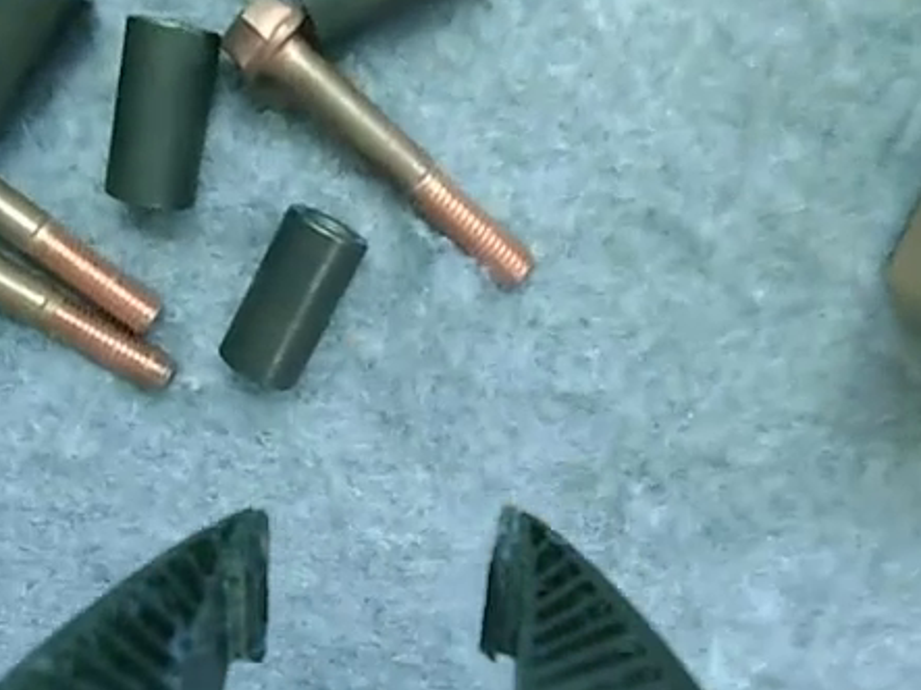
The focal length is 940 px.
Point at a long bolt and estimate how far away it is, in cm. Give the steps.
Pixel: (265, 42)
Edges: (243, 12), (500, 284)
Size in pixels = √((500 − 243)² + (284 − 12)²) = 374 px
Physical size ≈ 7.2 cm
Distance = focal length × physical size / size in pixels = 940 × 7.2 / 374 = 18.1 cm
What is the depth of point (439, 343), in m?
0.199
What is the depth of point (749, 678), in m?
0.217
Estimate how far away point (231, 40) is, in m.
0.172
